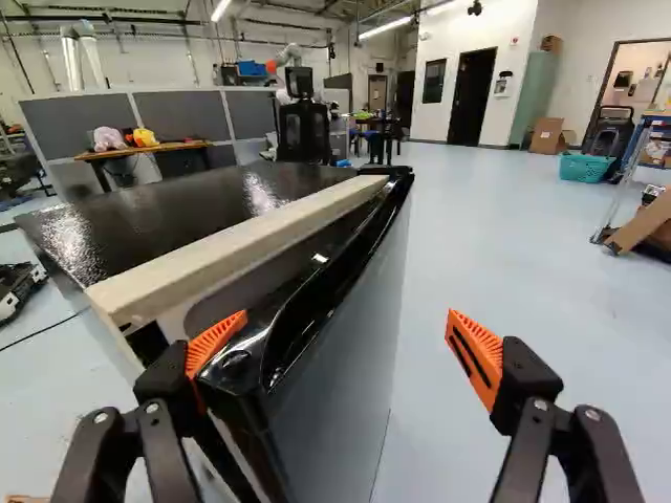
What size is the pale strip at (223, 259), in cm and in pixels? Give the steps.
Physical size ≈ 34.8 cm
Opposite edges: (100, 312), (374, 196)
Apparent size = sqrt((374 - 100)^2 + (312 - 196)^2) = 298 px
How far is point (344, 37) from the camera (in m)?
6.40
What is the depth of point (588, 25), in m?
4.27
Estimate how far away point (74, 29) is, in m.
1.85
